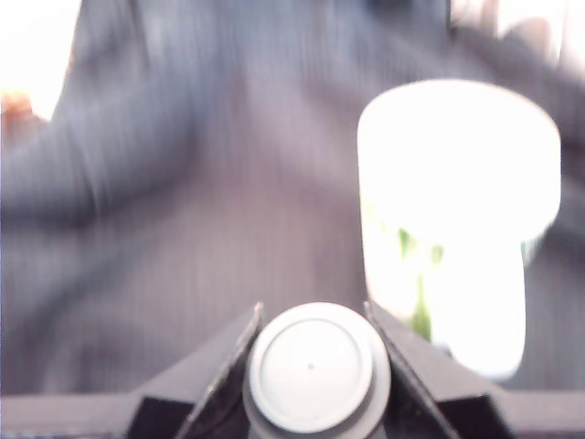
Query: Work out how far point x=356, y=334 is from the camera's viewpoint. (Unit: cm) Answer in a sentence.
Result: Relative to the camera, point x=356, y=334 sits at a depth of 10 cm.
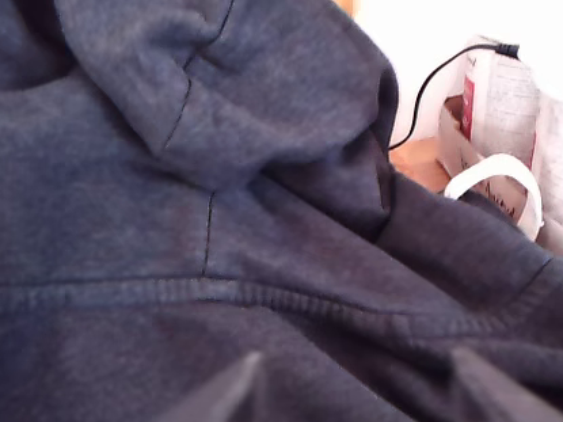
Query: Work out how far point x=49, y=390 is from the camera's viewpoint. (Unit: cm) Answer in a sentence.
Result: Relative to the camera, point x=49, y=390 sits at a depth of 26 cm.
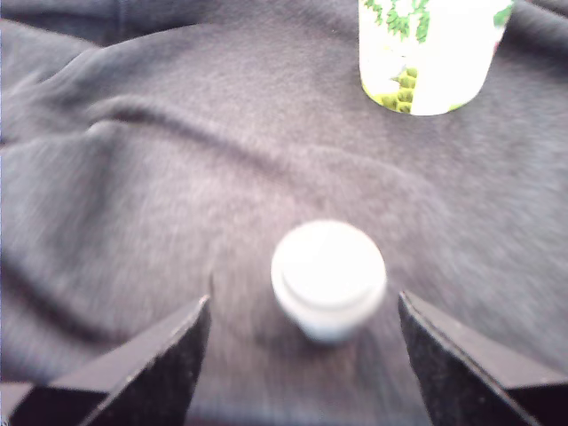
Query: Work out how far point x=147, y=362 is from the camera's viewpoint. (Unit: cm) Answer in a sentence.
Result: Relative to the camera, point x=147, y=362 sits at a depth of 9 cm.
